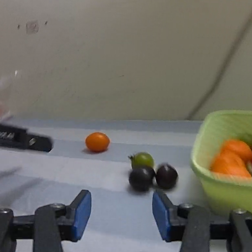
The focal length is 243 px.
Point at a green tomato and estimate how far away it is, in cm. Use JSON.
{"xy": [142, 159], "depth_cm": 26.6}
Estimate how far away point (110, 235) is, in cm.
19.6
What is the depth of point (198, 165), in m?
0.18
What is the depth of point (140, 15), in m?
0.39
